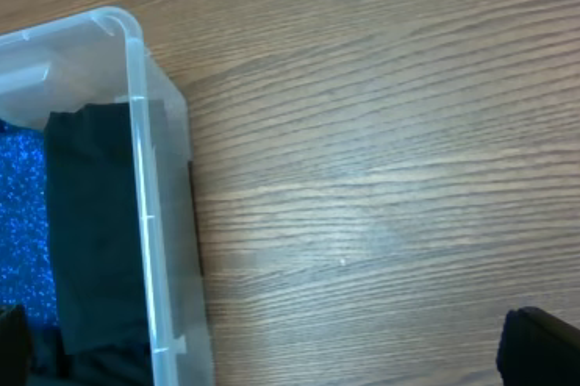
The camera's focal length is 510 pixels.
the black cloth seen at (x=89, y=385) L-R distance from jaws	left by 14 cm
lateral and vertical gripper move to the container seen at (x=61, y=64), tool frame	left by 16 cm and down by 4 cm
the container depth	40 cm
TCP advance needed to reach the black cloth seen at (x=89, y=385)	20 cm
